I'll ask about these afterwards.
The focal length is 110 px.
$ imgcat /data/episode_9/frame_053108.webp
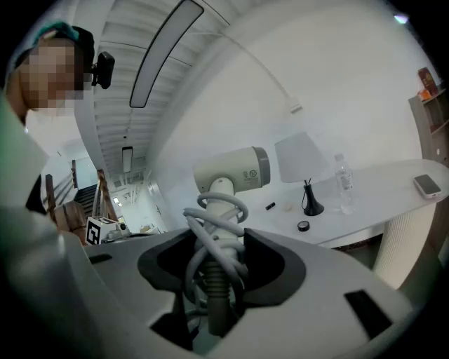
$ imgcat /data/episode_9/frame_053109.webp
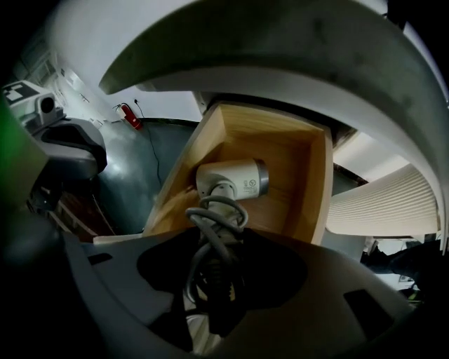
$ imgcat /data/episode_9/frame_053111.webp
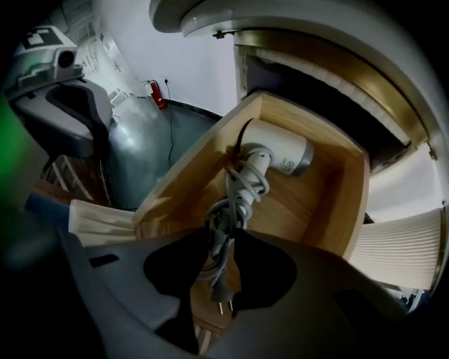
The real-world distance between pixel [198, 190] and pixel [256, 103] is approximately 17.5 cm.
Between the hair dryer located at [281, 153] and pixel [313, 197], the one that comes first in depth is the hair dryer located at [281, 153].
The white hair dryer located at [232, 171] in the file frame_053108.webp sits 15.5 cm from the camera.
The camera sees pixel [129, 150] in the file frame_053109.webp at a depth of 133.5 cm.
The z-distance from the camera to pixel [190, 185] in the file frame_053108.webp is 162.0 cm.
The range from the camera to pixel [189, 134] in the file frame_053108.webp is 135.9 cm.
